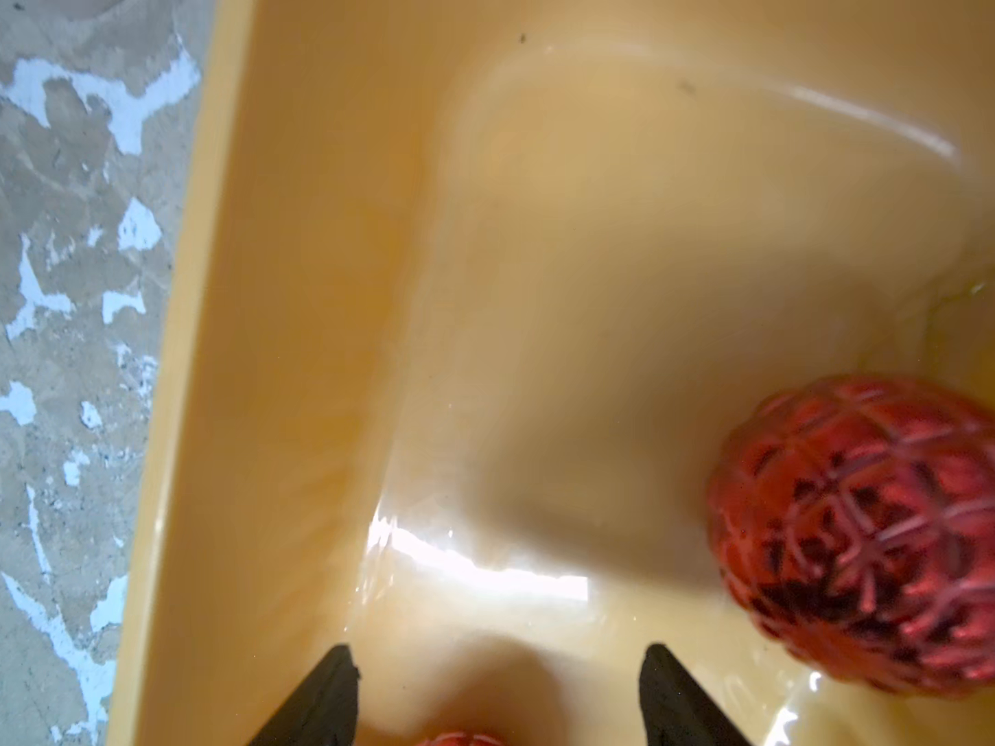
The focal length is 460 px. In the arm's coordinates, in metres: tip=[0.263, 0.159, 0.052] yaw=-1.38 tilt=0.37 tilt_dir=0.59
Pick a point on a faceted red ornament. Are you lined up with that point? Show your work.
Faceted red ornament: pixel (899, 536)
Where the gripper would land: (519, 579)
Gap right in the image ≈ 0.064 m
Gap up in the image ≈ 0.036 m
Image right, in the arm's axes = (cos(yaw), sin(yaw)) = (cos(-1.38), sin(-1.38)) = (0.190, -0.982)
Image up, in the arm's axes = (-sin(yaw), cos(yaw)) = (0.982, 0.190)
Move = gap right · image right + gap up · image up = 0.064 · (0.190, -0.982) + 0.036 · (0.982, 0.190) = (0.048, -0.056) m
Target = tip + move = (0.263, 0.159) + (0.048, -0.056) = (0.311, 0.103) m
Distance to move = √(0.048² + (-0.056)²) = 0.074 m
Lined up (within 0.02 m)? 0.074 ≥ 0.02, so no
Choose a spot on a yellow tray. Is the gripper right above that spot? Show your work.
Yellow tray: pixel (542, 227)
Where the gripper would land: (519, 579)
Gap right in the image ≈ 0.006 m
Gap up in the image ≈ 0.089 m
Image right, in the arm's axes = (cos(yaw), sin(yaw)) = (cos(-1.38), sin(-1.38)) = (0.190, -0.982)
Image up, in the arm's axes = (-sin(yaw), cos(yaw)) = (0.982, 0.190)
Move = gap right · image right + gap up · image up = 0.006 · (0.190, -0.982) + 0.089 · (0.982, 0.190) = (0.089, 0.011) m
Target = tip + move = (0.263, 0.159) + (0.089, 0.011) = (0.352, 0.170) m
Distance to move = √(0.089² + 0.011²) = 0.090 m
Lined up (within 0.02 m)? 0.090 ≥ 0.02, so no
